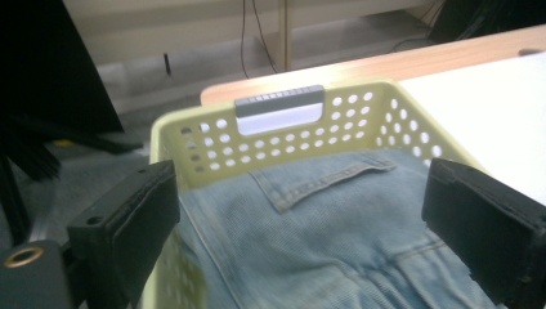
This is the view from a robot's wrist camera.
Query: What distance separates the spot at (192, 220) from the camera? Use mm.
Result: Its depth is about 171 millimetres.
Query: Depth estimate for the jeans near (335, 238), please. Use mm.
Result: The jeans near (335, 238) sits about 174 millimetres away.
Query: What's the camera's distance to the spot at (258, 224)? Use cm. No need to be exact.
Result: The depth is 17 centimetres.
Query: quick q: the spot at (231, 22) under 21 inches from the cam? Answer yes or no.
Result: No
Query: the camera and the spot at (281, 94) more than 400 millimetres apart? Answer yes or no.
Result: No
